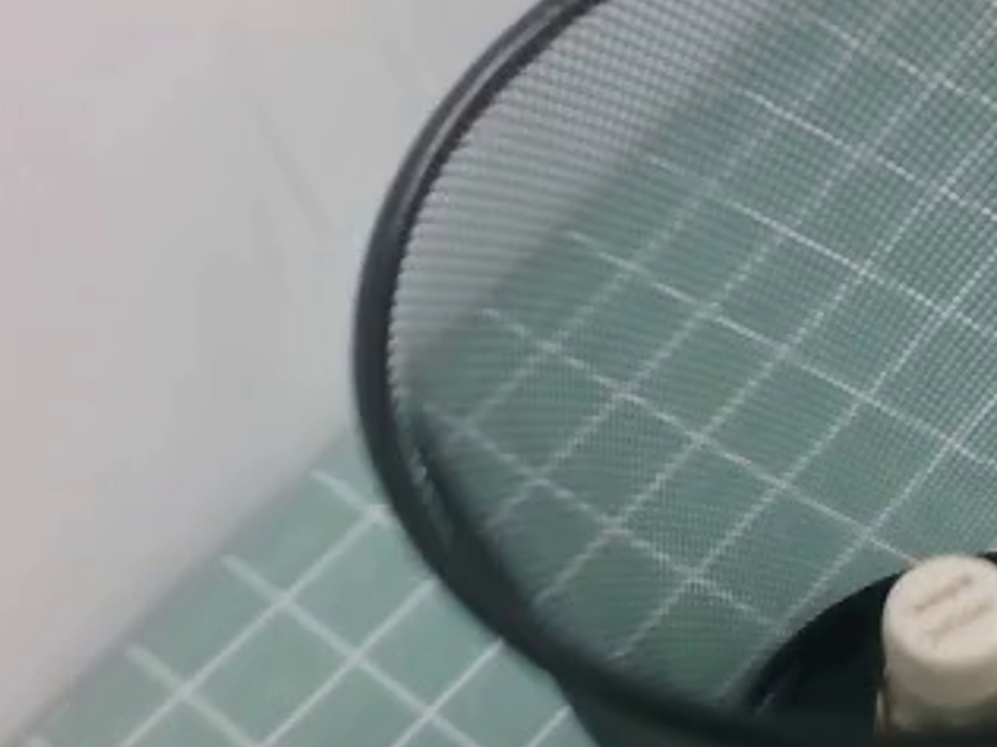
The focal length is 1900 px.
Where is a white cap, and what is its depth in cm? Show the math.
Pixel: (957, 631)
Endpoints: (946, 560), (963, 707)
Span in pixels = √((963 - 946)² + (707 - 560)²) = 148 px
Physical span ≈ 3.3 cm
Distance from the camera = focal length · physical span / span in pixels = 1900 · 3.3 / 148 = 42.4 cm
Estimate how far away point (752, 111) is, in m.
0.784
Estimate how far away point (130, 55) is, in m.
0.563
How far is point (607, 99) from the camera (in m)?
0.434
